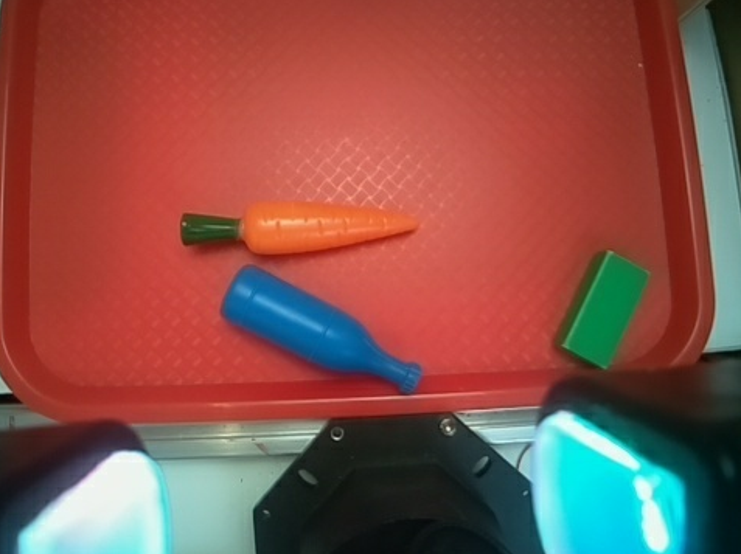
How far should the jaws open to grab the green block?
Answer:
To fit around the green block, the fingers should spread 3.4 centimeters.
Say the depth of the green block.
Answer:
Looking through the camera, the green block is about 28.8 centimeters away.
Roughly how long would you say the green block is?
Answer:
The object referred to as the green block is roughly 6.4 centimeters long.
